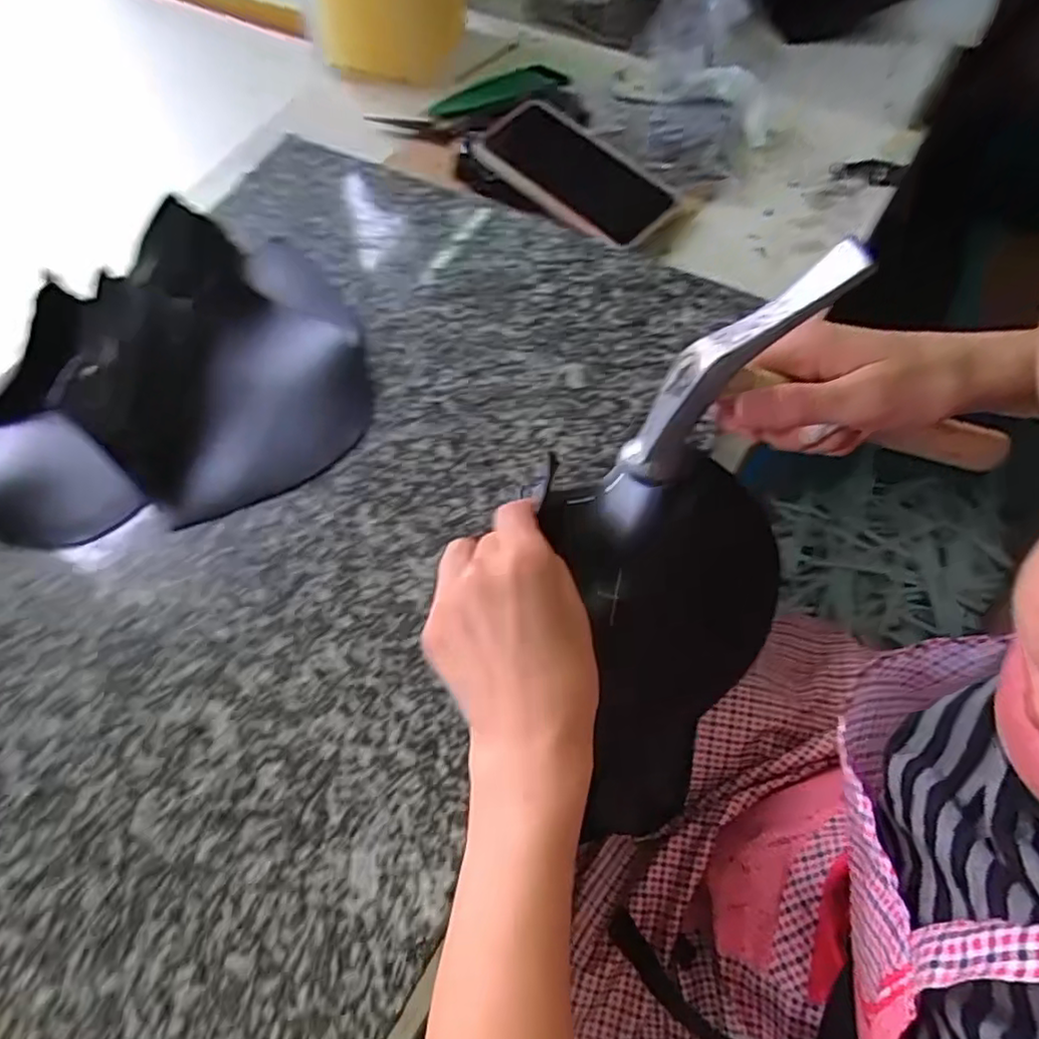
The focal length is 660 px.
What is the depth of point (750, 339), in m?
0.332
